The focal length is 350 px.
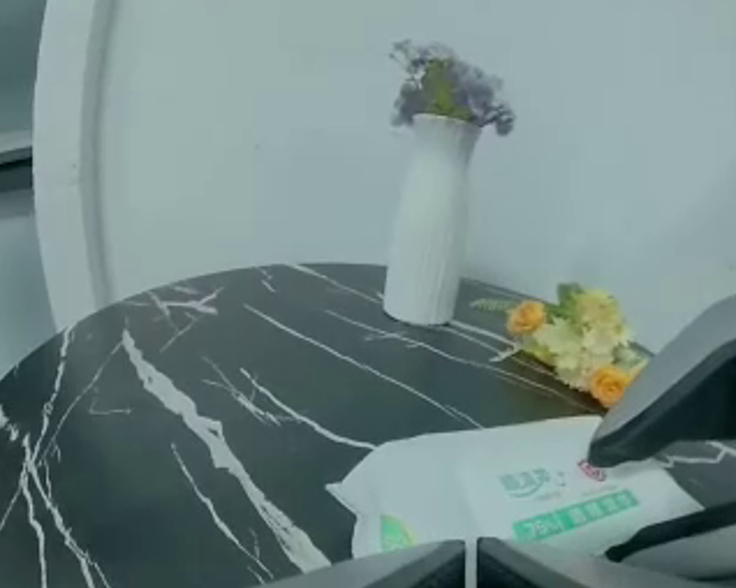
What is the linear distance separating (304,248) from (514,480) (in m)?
0.595

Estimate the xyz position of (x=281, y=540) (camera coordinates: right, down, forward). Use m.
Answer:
(-0.052, 0.122, 0.156)

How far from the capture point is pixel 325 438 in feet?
0.762

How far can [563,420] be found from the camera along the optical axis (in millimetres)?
190

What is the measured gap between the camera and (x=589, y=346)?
0.952 feet

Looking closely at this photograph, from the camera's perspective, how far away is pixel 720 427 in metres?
0.090

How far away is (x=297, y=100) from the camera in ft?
1.960

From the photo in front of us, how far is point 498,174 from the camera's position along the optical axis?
2.156 ft

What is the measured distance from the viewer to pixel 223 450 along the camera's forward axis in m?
0.218

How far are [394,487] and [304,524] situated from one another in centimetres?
6.8

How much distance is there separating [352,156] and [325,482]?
1.847 ft

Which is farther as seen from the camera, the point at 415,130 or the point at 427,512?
the point at 415,130

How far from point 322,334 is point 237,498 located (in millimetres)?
221

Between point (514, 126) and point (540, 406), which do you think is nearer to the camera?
point (540, 406)

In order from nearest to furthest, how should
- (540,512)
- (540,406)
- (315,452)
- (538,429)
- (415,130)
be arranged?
1. (540,512)
2. (538,429)
3. (315,452)
4. (540,406)
5. (415,130)

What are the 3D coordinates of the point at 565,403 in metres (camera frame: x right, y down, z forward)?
(0.185, 0.100, 0.281)

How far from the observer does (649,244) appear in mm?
477
